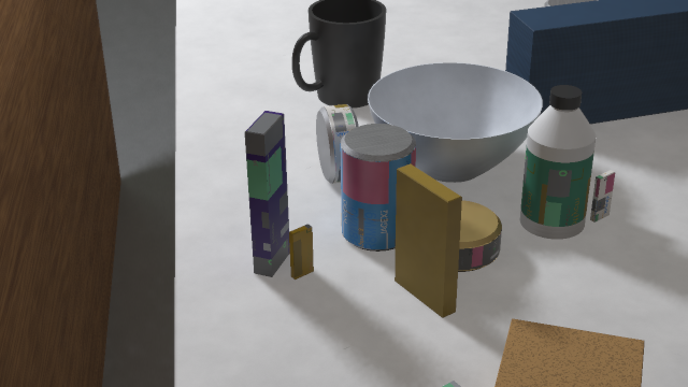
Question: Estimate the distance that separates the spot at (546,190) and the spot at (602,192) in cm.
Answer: 7.4

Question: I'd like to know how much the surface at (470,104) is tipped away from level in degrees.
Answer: 54

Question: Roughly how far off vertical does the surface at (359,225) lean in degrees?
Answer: 0

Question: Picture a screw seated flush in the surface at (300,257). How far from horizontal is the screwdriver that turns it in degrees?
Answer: 0

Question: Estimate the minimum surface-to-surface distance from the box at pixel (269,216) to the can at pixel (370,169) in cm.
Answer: 5.8

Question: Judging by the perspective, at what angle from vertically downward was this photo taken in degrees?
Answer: 59

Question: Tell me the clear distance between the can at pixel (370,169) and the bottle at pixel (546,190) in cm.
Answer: 11.3

